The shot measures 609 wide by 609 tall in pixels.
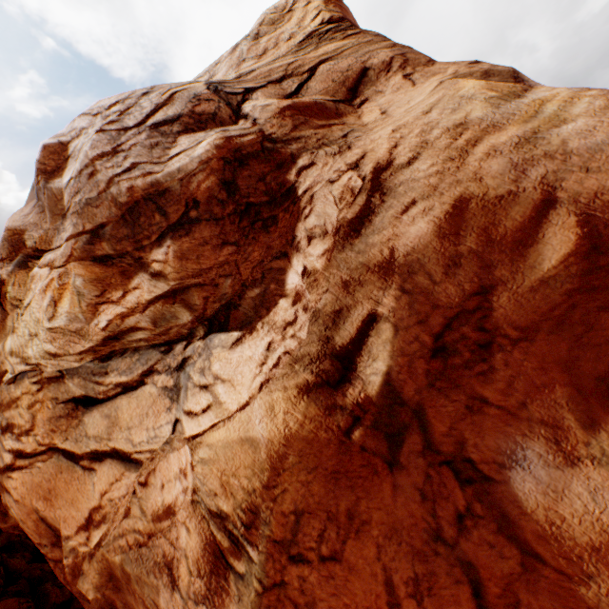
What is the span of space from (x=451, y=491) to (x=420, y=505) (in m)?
0.60

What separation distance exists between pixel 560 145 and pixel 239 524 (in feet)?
28.0

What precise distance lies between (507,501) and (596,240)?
449 centimetres

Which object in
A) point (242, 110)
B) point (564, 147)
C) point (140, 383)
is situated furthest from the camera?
point (242, 110)

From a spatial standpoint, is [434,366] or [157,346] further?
[157,346]

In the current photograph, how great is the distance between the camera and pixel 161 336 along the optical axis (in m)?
8.23

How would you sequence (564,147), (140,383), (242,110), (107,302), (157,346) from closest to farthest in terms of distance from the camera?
(564,147), (140,383), (157,346), (107,302), (242,110)

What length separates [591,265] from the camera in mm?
4848

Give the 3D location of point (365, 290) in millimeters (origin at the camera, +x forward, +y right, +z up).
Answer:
(6207, 1251, 281)

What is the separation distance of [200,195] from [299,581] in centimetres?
847

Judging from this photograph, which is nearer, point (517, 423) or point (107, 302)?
point (517, 423)

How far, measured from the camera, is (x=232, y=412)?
5.91 m

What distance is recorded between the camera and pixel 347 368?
6.02 meters

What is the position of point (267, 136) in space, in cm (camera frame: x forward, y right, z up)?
(845, -102, 466)

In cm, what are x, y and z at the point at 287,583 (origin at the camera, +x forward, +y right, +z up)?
(491, -27, -450)

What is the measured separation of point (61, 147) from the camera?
37.4 ft

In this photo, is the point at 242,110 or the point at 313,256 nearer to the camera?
the point at 313,256

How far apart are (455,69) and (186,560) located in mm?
13888

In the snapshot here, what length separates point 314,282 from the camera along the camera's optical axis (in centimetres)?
681

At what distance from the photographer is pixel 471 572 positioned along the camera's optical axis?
488 cm

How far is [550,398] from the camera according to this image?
5121 mm

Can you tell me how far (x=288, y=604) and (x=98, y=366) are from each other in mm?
7010

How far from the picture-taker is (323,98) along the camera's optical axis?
1024 centimetres
